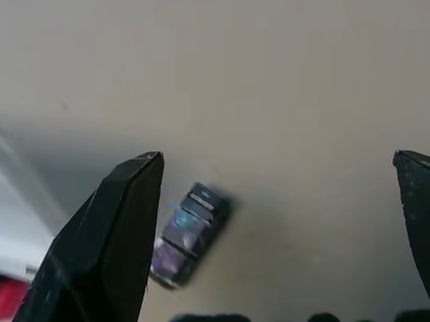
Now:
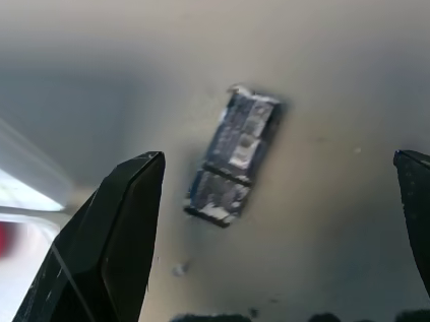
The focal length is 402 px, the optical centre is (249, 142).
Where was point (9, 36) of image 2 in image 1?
[69, 144]
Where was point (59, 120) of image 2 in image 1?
hidden
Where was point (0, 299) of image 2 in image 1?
out of view
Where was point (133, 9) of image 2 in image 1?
[161, 134]
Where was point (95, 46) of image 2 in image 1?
[129, 157]
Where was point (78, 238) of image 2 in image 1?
on the gripper
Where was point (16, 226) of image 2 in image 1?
hidden
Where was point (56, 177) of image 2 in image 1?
hidden
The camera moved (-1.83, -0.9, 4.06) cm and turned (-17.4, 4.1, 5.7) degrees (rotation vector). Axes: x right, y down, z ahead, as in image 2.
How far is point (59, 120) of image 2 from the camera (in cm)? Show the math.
Match in image 1: hidden, so can't triangulate
Estimated depth ≈ 14.6 cm
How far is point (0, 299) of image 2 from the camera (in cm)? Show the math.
Match in image 1: out of view, so can't triangulate
Estimated depth ≈ 13.2 cm
